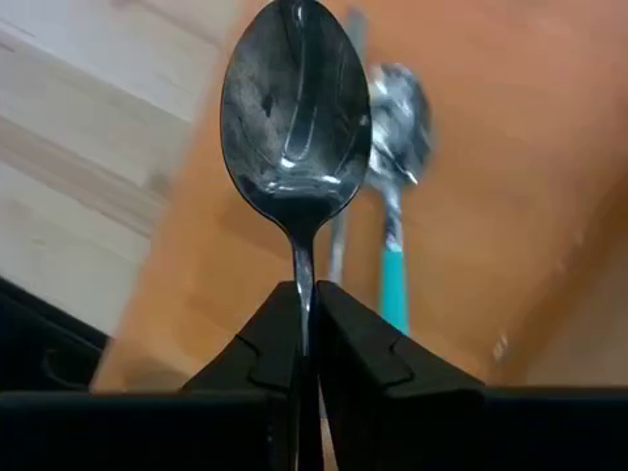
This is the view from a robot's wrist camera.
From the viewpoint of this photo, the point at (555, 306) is 8.7 inches away.
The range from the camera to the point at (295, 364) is 2.7 inches.
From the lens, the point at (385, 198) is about 8.6 inches away.
